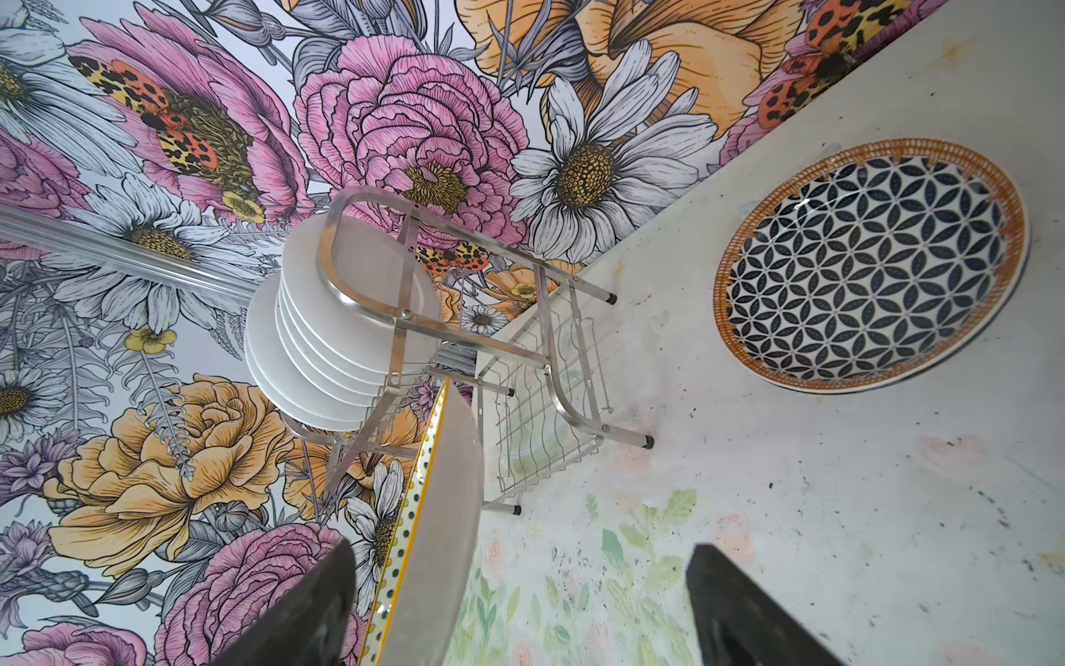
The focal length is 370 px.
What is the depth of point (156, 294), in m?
0.746
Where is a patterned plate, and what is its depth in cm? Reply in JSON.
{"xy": [874, 260], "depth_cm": 31.4}
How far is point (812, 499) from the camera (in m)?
0.323
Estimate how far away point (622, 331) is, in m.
0.571
